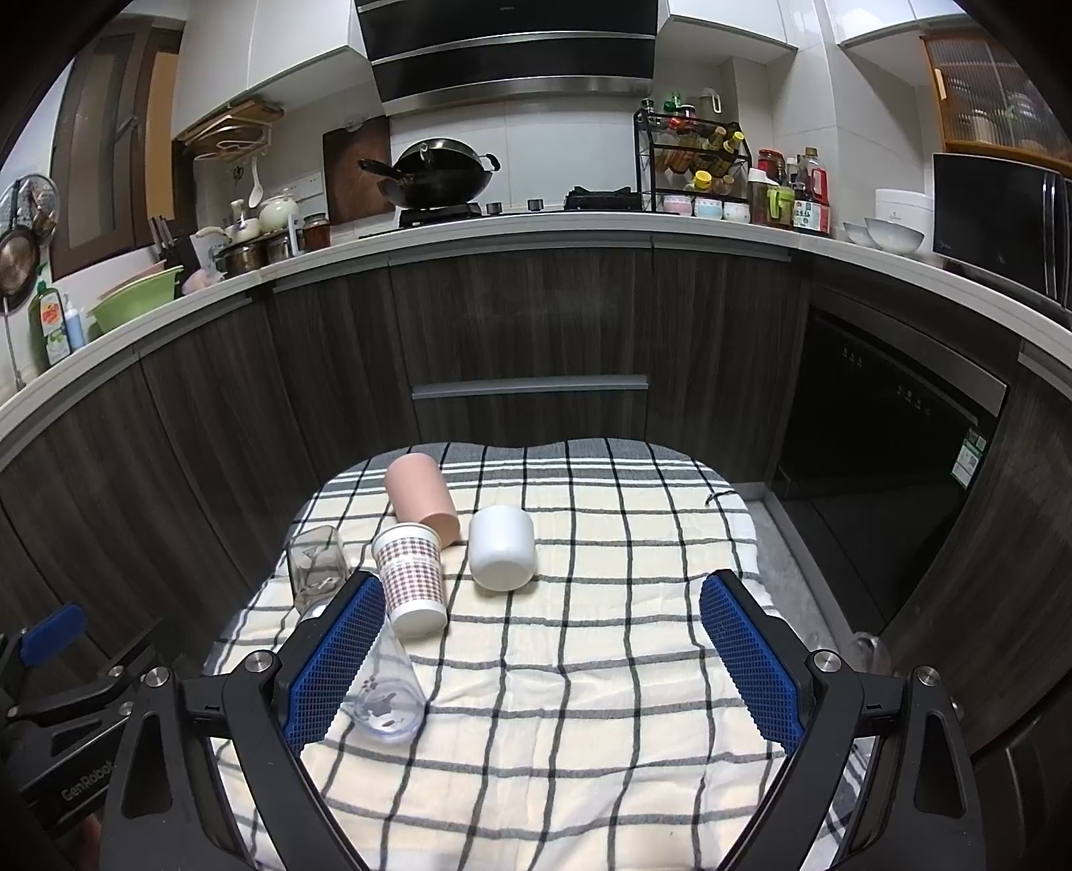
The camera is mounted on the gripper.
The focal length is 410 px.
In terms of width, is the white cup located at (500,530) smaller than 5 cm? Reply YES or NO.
NO
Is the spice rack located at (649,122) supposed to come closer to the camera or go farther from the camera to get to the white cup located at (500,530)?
closer
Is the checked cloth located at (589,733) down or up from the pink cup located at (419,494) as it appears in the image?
down
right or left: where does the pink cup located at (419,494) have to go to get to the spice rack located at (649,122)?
right
